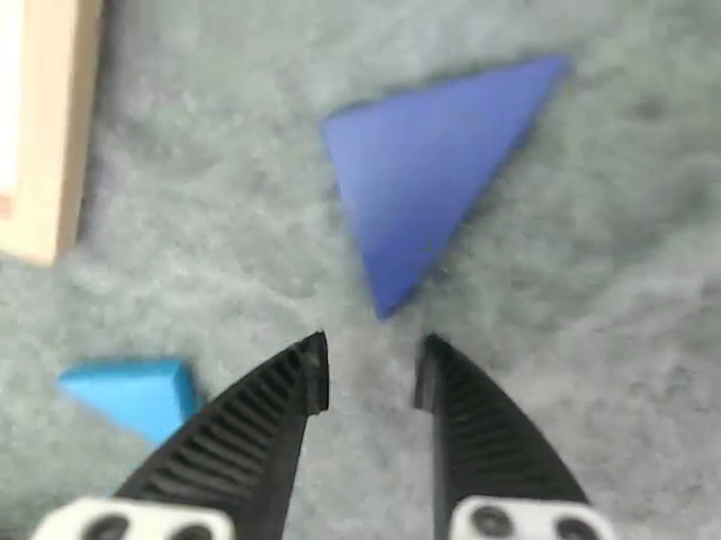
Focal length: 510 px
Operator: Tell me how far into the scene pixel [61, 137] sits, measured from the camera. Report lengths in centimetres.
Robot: 10.4
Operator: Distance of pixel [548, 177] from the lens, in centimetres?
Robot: 11.0
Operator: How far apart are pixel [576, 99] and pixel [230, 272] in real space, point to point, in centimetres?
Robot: 8.7
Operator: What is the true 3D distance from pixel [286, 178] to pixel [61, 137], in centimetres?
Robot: 4.6
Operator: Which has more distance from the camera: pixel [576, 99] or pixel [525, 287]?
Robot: pixel [525, 287]
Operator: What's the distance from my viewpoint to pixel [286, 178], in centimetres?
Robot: 11.5
